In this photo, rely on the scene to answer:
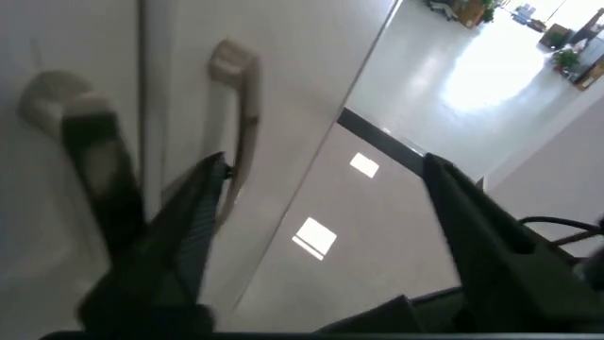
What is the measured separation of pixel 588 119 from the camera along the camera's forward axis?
1.111 meters
